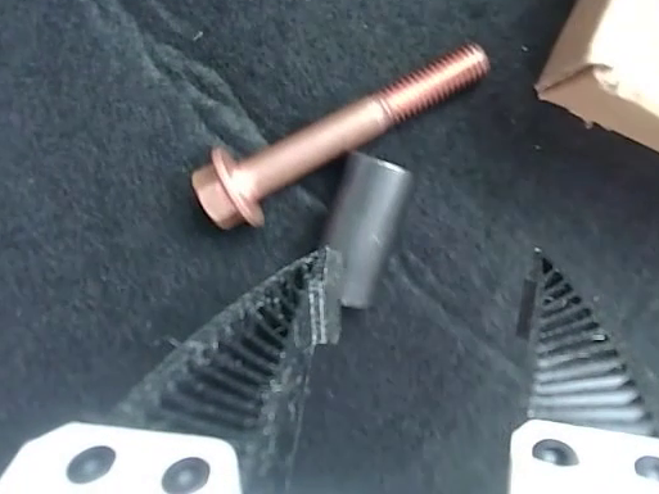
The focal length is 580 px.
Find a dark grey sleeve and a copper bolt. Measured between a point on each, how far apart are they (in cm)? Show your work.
Dark grey sleeve: pixel (371, 226), depth ≈ 13.0 cm
Copper bolt: pixel (341, 141), depth ≈ 13.6 cm
Difference across the image ≈ 2.1 cm
Depth difference = 13.6 - 13.0 = 0.6 cm
Distance = √(difference across the image² + depth difference²) = √(2.1² + 0.6²) = 2.2 cm
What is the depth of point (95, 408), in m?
0.147
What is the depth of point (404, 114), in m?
0.137
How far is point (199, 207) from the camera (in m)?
0.144
